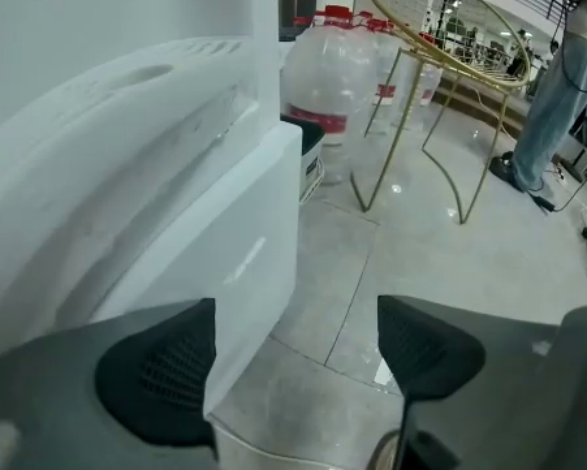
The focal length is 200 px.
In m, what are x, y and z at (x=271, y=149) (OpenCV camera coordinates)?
(-0.014, -0.052, 0.112)

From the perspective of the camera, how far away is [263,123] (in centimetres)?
10.5

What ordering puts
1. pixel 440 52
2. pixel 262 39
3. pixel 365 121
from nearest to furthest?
pixel 262 39 → pixel 440 52 → pixel 365 121

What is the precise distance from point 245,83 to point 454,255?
694mm

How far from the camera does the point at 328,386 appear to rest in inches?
14.20

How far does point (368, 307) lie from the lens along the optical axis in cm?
44.7

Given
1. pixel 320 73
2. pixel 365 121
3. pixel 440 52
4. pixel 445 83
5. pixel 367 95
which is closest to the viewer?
pixel 440 52

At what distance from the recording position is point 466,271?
482 millimetres

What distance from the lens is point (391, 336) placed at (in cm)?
7.4

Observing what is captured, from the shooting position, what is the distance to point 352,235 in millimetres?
555

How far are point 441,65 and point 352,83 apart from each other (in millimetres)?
223

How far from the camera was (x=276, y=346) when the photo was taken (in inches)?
15.85

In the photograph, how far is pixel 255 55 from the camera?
71 millimetres

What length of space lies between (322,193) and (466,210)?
57.5 cm

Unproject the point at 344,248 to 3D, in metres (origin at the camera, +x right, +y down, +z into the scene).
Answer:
(0.139, 0.037, 0.533)

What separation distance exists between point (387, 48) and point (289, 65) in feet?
1.61

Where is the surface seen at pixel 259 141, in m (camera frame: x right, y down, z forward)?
(-0.021, -0.057, 0.110)

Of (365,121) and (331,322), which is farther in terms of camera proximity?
(365,121)

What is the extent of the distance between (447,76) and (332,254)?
2.23m

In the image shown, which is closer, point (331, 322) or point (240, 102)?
point (240, 102)

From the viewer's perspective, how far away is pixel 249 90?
0.08 m

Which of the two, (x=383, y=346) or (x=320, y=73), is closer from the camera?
(x=383, y=346)
